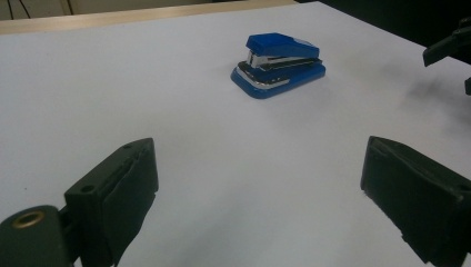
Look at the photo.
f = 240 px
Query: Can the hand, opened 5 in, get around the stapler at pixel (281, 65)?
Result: Yes
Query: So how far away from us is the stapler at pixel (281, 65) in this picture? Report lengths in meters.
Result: ~0.281 m
